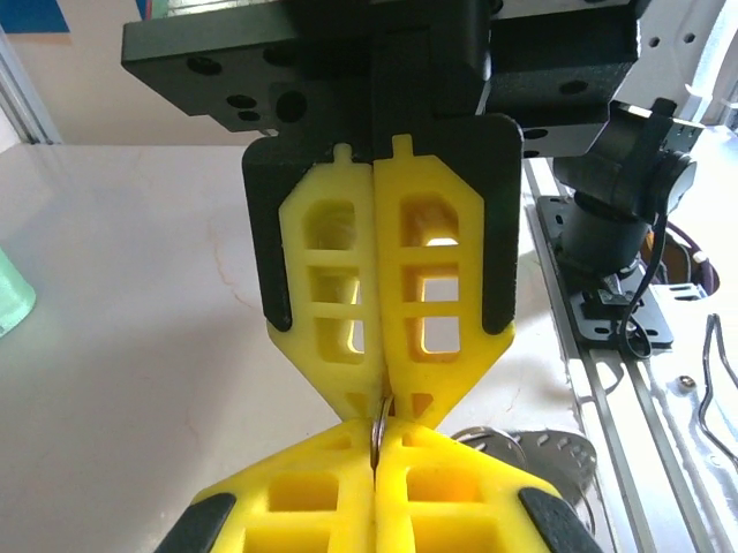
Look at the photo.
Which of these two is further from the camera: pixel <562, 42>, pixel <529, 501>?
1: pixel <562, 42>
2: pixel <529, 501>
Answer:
1: pixel <562, 42>
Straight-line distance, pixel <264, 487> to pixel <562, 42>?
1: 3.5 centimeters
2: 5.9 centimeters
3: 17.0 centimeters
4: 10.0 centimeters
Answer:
4: 10.0 centimeters
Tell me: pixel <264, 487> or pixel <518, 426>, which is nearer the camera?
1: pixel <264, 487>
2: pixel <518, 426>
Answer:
1: pixel <264, 487>
